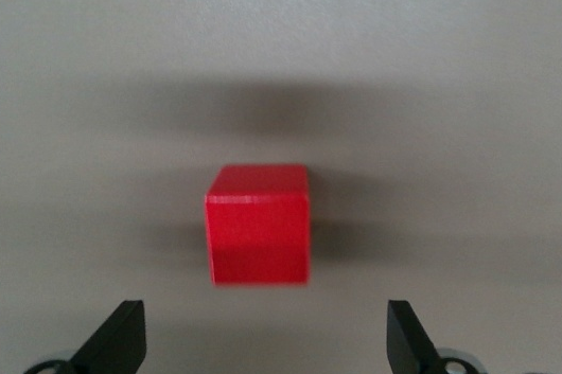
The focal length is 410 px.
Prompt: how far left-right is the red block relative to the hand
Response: 0.8cm to the left or so.

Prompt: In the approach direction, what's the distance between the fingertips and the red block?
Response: 3.6cm forward.

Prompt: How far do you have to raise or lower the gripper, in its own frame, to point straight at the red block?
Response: 3.6cm up in the wrist view.

